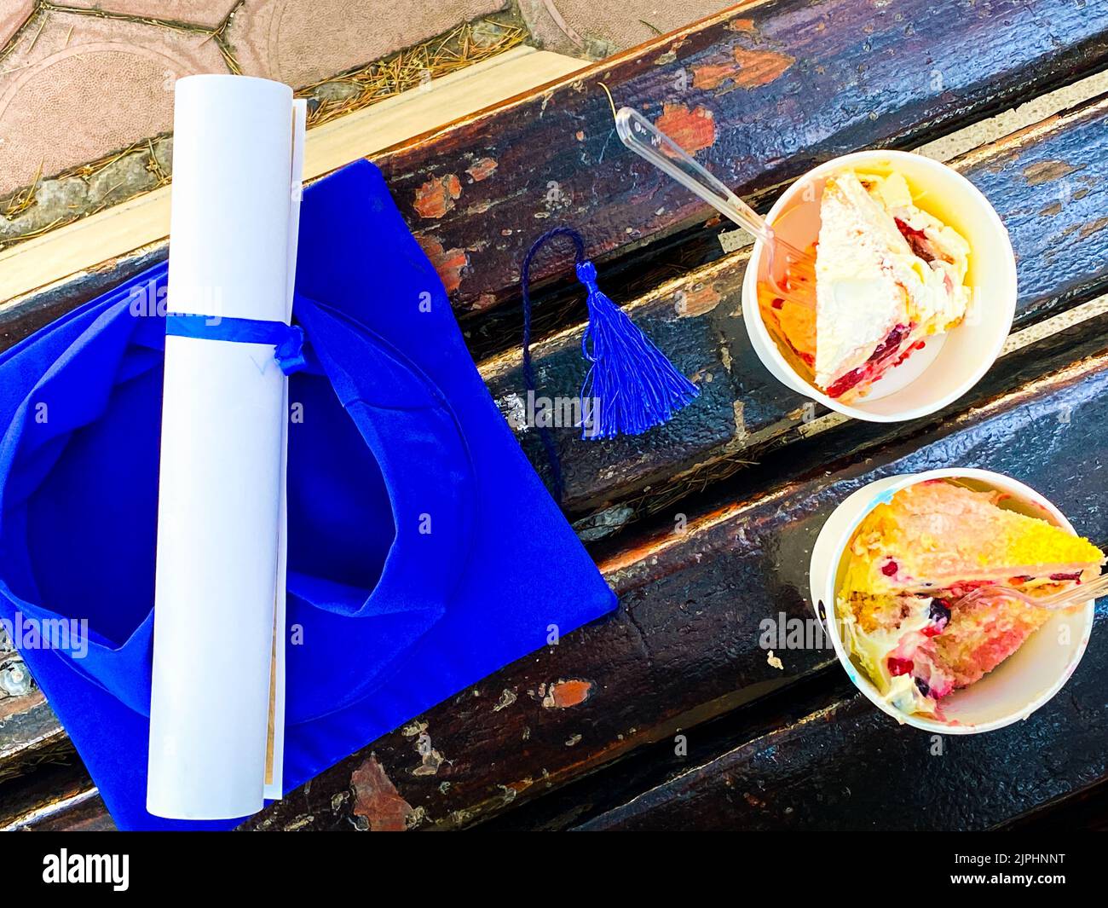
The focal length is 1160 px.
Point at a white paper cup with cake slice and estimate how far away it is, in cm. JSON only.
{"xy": [885, 286], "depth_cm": 45.2}
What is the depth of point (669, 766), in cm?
52.7
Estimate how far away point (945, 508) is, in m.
0.475
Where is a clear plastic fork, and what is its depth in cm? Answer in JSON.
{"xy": [724, 201], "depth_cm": 46.2}
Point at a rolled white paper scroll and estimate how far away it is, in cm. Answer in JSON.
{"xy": [224, 453], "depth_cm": 47.0}
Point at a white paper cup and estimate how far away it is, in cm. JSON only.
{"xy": [1011, 673], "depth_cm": 48.4}
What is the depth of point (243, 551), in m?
0.474
